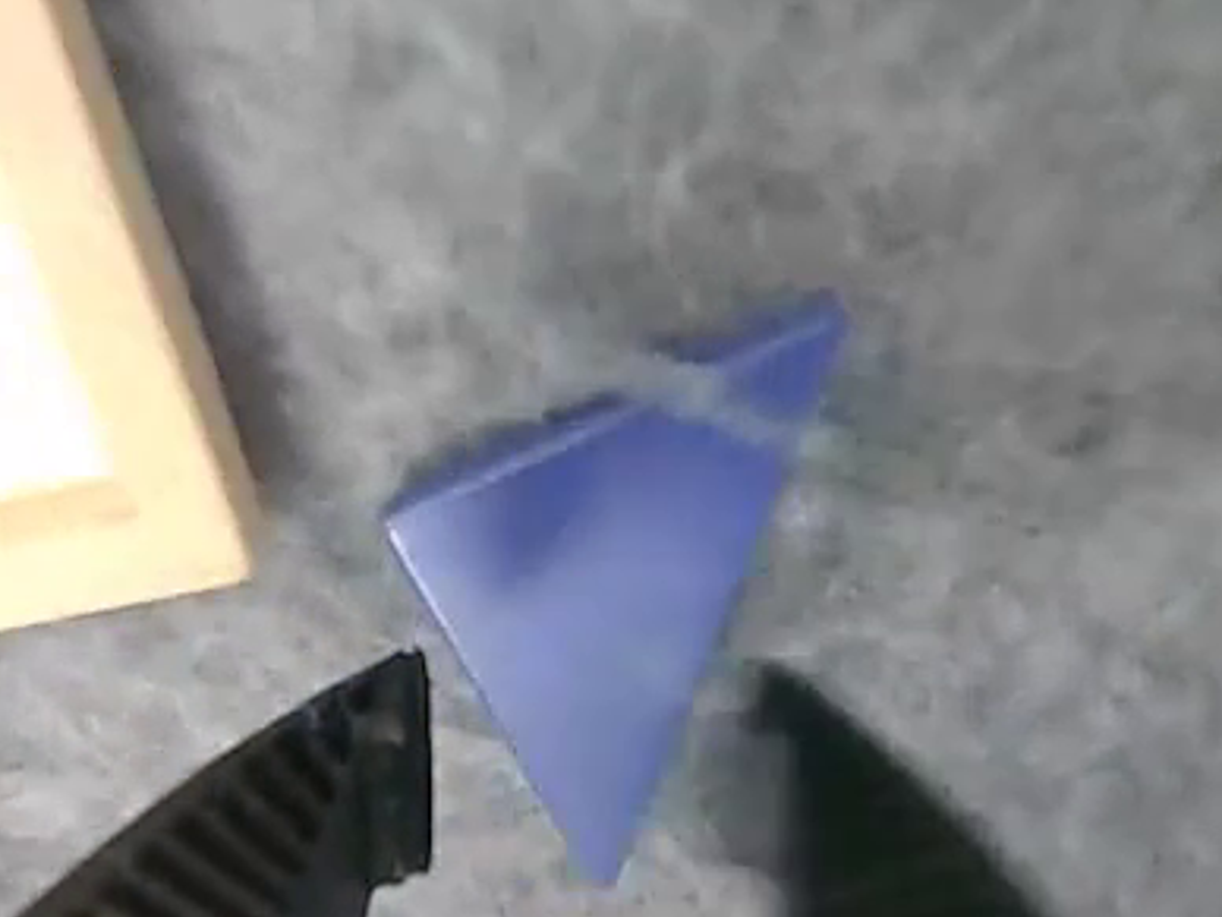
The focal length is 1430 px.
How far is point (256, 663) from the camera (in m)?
0.15
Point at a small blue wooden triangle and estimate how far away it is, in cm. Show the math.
Pixel: (596, 553)
Opposite edges: (431, 469), (735, 598)
Apparent span = √((735 - 431)² + (598 - 469)²) = 330 px
Physical span ≈ 3.1 cm
Depth = focal length · physical span / apparent span = 1430 · 3.1 / 330 = 13.4 cm
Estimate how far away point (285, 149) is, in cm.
12.4
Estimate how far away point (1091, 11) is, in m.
0.12
